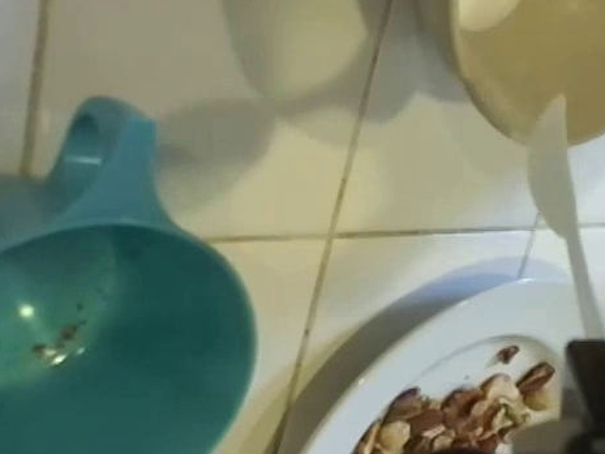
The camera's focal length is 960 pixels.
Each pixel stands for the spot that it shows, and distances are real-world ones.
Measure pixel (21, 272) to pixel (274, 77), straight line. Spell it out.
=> Ten centimetres
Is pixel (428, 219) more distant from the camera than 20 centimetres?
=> Yes
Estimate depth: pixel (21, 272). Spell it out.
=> Twenty-nine centimetres
